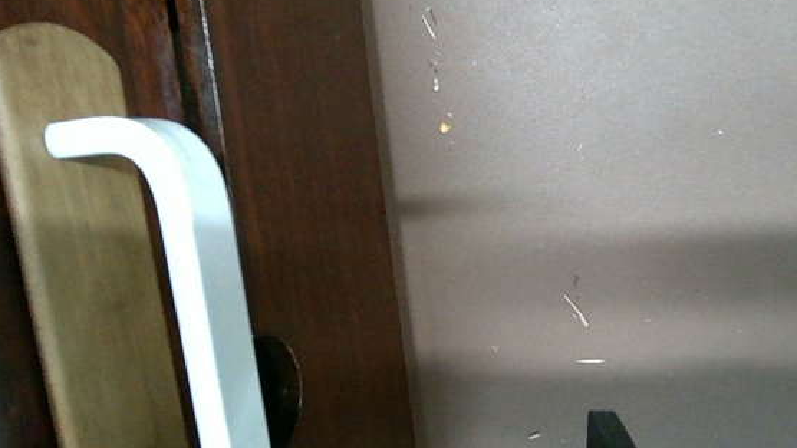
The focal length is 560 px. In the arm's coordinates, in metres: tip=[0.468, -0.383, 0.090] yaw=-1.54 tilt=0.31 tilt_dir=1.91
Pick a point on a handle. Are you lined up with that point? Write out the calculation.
Handle: at (213, 339)
Spot straight below the gripper: (499, 312)
Offset right in the image ≈ -0.024 m
Offset up in the image ≈ 0.046 m (as if seen from straight overhead; perspective puts the point's pixel below the landing spot)
Image right, in the arm's axes = (cos(yaw), sin(yaw)) = (cos(-1.54), sin(-1.54)) = (0.031, -1.000)
Image up, in the arm's axes = (-sin(yaw), cos(yaw)) = (1.000, 0.031)
Move = offset right · image right + offset up · image up = -0.024 · (0.031, -1.000) + 0.046 · (1.000, 0.031) = (0.045, 0.025) m
Target = tip + move = (0.468, -0.383) + (0.045, 0.025) = (0.513, -0.358) m
Length of the move = √(0.045² + 0.025²) = 0.051 m
Lined up (within 0.02 m)? 0.051 ≥ 0.02, so no
